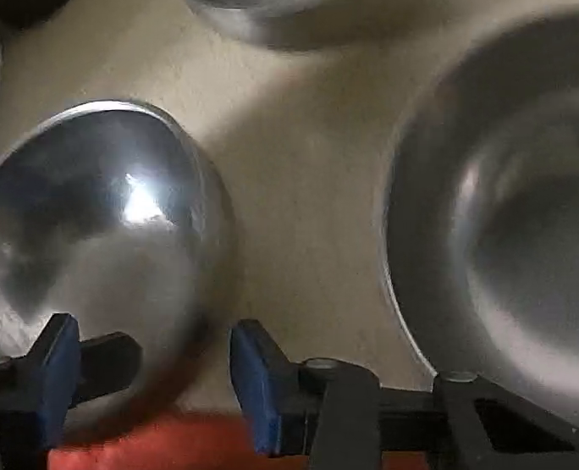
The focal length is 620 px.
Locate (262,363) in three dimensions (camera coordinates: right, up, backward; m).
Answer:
(-0.004, -0.023, -0.110)

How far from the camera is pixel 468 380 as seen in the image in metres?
0.093

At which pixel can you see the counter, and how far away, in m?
[317,124], 0.229 m

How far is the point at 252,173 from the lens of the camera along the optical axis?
0.756ft

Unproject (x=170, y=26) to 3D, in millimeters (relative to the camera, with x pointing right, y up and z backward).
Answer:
(-54, 98, -282)

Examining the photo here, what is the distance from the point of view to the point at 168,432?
0.192 meters

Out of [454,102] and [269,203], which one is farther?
[269,203]

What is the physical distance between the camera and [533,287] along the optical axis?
0.172 meters

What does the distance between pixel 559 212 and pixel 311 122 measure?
98 mm

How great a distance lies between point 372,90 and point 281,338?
3.72 inches

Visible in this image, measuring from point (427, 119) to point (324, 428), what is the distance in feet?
0.318

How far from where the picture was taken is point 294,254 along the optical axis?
0.210m

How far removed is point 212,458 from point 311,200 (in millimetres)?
91

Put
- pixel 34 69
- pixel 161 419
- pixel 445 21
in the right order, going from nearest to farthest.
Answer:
pixel 161 419
pixel 445 21
pixel 34 69

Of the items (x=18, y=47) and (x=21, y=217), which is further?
(x=18, y=47)

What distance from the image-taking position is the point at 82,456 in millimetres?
198

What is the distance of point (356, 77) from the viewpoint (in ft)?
0.759

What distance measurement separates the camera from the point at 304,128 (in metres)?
0.231
